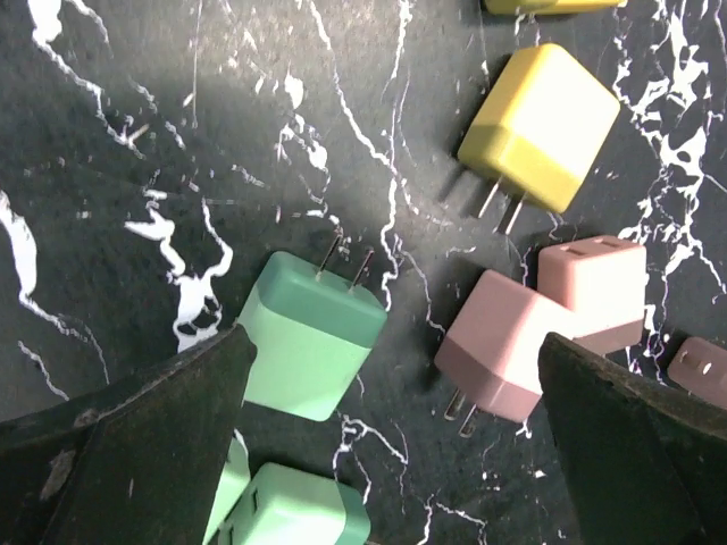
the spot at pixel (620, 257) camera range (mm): 190
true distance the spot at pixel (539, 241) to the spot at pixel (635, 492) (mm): 135
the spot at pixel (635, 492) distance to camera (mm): 84
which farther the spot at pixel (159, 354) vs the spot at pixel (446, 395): spot at pixel (446, 395)
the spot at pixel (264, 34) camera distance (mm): 152
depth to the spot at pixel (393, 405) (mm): 208
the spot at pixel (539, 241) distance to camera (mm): 205
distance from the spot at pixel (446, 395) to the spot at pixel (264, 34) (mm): 157
